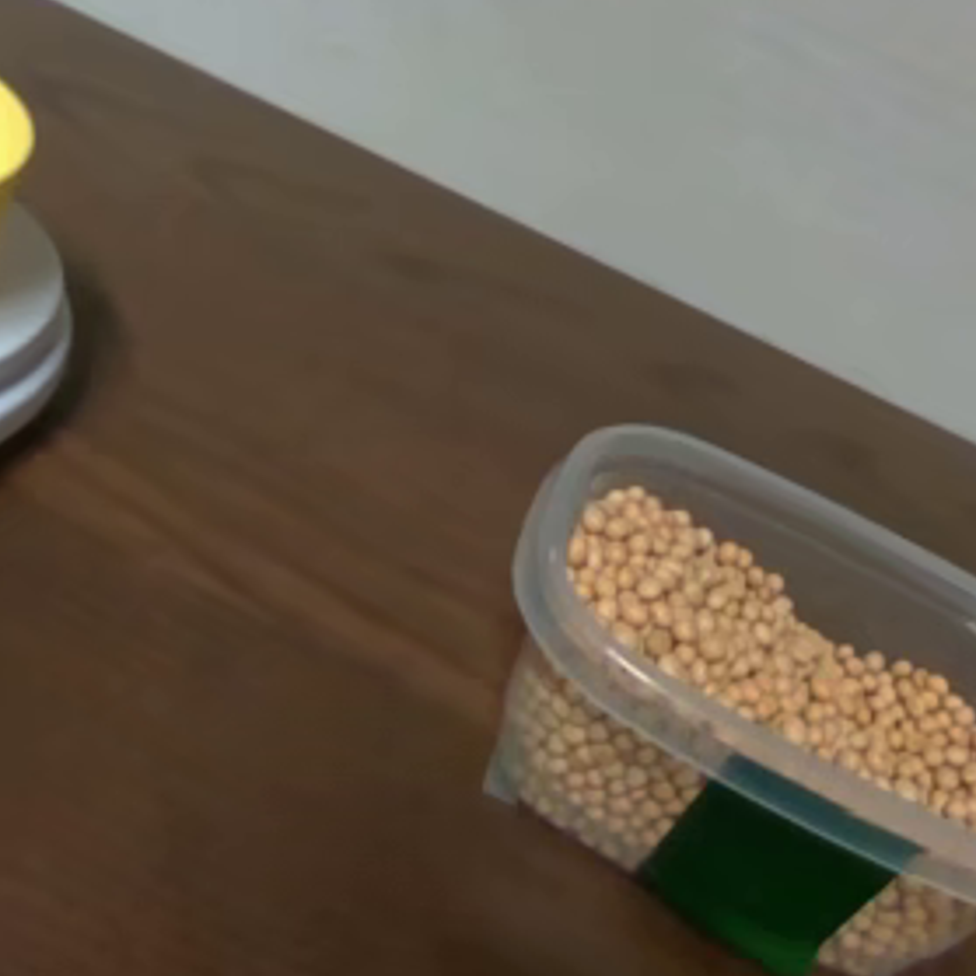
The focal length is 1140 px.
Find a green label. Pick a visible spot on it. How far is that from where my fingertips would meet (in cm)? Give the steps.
Where the fingertips would meet: pixel (470, 823), depth: about 9.5 cm
Green label: pixel (750, 872), depth: about 26.7 cm
Forward = object depth - fingertip depth = 26.7 - 9.5 = 17.2 cm
Right of the fingertips: about 6.6 cm
Down from the fingertips: about 7.5 cm
Distance = sqrt(forward^2 + right^2 + down^2) = sqrt(17.2^2 + 6.6^2 + 7.5^2) = 19.9 cm
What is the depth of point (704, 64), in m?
0.554
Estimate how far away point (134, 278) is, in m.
0.443
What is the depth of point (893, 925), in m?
0.264
